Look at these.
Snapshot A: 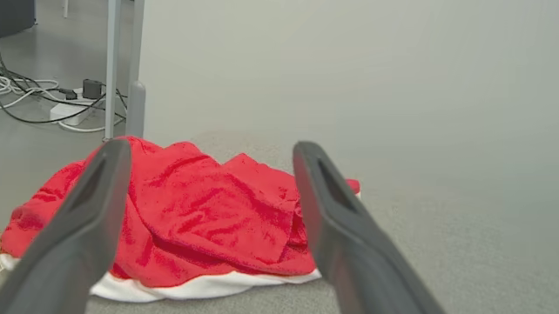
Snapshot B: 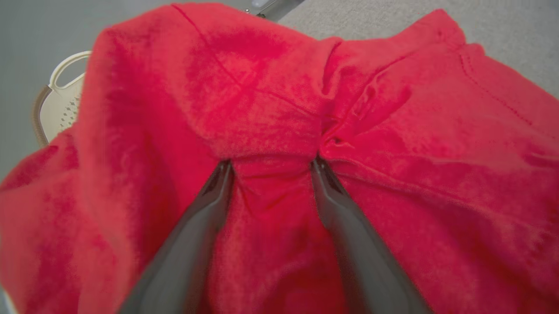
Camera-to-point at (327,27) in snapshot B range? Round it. 17cm
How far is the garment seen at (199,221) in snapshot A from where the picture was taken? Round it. 34cm
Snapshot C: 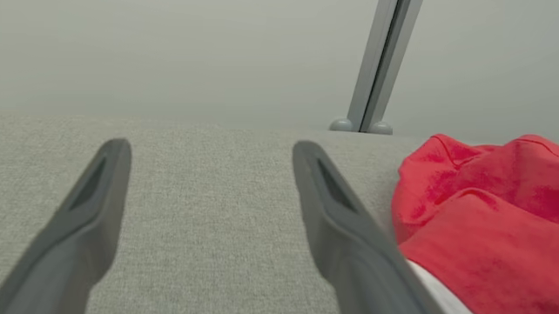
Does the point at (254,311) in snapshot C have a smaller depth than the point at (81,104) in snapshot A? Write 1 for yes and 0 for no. 1
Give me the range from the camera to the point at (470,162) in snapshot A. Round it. 79cm
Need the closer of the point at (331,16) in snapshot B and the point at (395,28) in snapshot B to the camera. The point at (395,28) in snapshot B
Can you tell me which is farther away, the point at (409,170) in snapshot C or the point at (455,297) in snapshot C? The point at (409,170) in snapshot C
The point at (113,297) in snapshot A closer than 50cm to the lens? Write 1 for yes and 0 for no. 1
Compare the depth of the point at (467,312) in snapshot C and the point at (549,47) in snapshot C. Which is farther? The point at (549,47) in snapshot C
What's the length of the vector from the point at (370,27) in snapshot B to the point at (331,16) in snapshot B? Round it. 4cm
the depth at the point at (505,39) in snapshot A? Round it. 70cm
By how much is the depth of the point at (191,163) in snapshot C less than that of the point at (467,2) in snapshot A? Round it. 35cm
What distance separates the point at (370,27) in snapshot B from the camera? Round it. 15cm
